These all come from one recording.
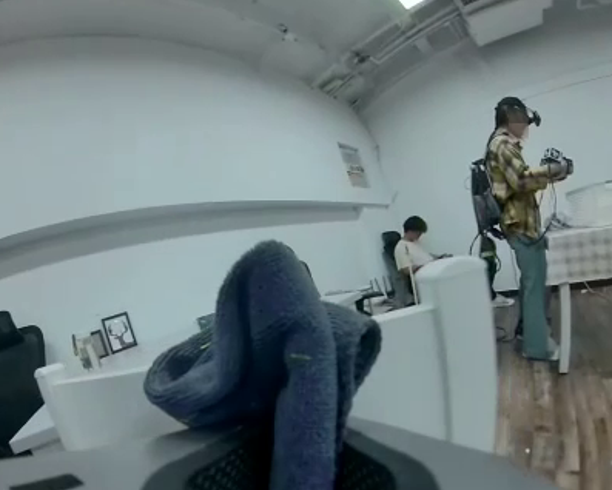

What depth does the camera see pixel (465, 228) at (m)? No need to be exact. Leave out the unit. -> 2.4
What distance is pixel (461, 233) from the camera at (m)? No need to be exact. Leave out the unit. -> 2.5
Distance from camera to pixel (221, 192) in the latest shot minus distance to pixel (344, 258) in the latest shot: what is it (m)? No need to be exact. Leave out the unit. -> -0.8
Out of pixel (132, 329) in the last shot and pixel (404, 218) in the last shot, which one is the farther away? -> pixel (404, 218) in the last shot
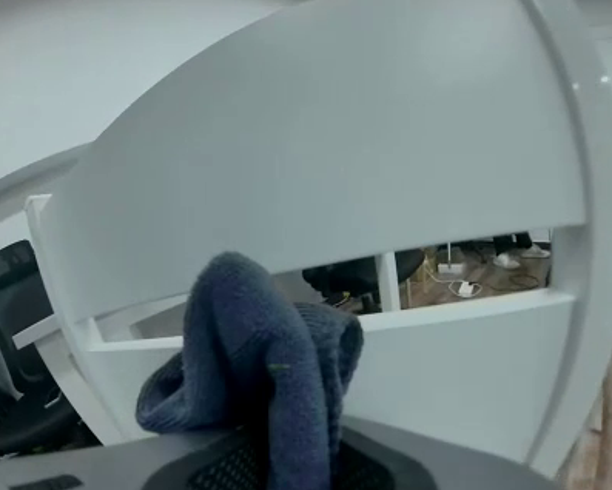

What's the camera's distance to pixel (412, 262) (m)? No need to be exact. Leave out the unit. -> 1.0
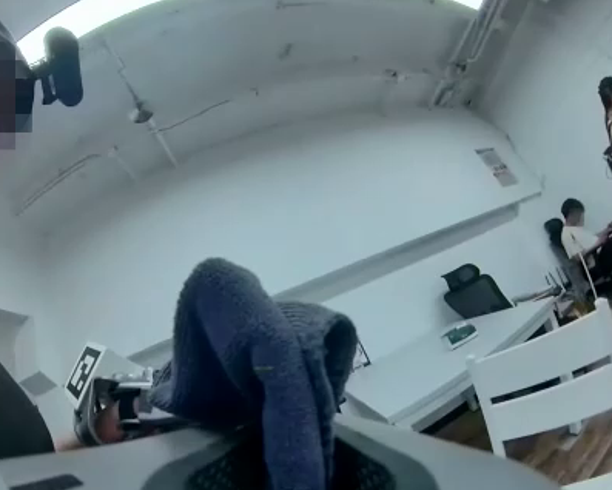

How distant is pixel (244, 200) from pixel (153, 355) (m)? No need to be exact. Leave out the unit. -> 1.3
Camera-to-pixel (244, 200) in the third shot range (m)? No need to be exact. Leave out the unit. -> 1.9
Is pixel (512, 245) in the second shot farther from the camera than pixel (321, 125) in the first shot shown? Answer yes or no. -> no
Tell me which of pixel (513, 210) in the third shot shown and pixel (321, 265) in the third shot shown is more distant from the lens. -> pixel (513, 210) in the third shot shown
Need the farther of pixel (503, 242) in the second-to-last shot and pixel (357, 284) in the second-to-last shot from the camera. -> pixel (503, 242) in the second-to-last shot
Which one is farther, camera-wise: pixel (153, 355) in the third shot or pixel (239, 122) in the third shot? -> pixel (239, 122) in the third shot
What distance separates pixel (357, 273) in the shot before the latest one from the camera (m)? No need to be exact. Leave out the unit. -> 0.9
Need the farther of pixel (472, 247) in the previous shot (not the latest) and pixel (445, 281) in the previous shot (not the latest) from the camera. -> pixel (472, 247) in the previous shot (not the latest)
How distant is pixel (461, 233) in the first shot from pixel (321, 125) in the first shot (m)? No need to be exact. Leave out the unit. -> 1.9
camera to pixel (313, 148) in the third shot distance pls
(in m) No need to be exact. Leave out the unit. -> 2.1
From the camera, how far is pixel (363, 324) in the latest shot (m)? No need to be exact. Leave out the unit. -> 1.6
